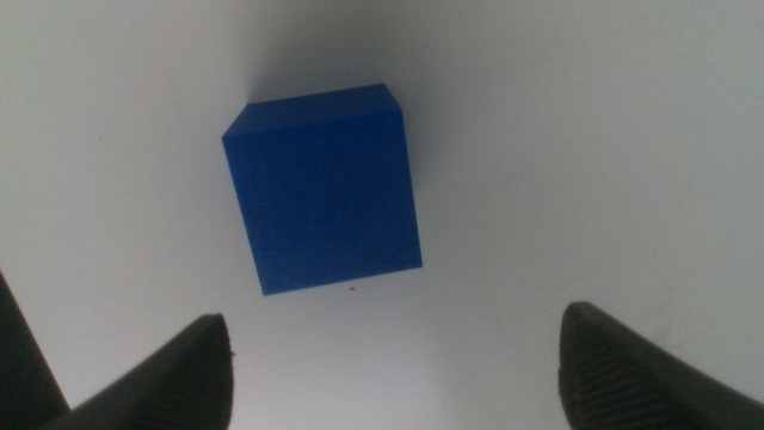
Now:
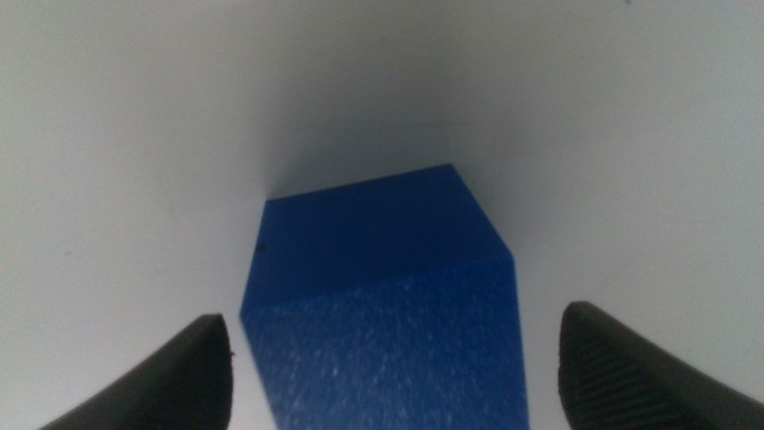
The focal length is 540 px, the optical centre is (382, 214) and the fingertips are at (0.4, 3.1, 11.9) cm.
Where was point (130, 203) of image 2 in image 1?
[149, 101]
